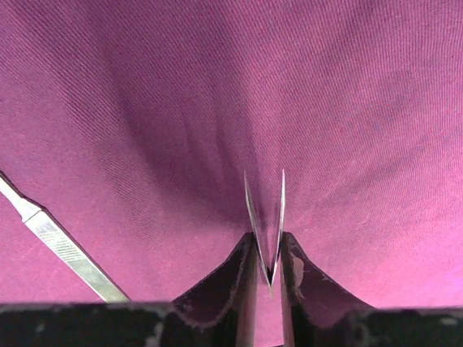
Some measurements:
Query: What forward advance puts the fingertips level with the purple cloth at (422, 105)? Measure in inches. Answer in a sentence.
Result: The along-axis distance from the fingertips to the purple cloth at (422, 105) works out to 0.6 in.
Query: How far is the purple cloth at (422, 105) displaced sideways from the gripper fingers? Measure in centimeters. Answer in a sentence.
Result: The off-center distance of the purple cloth at (422, 105) from the gripper centerline is 5.1 cm right.
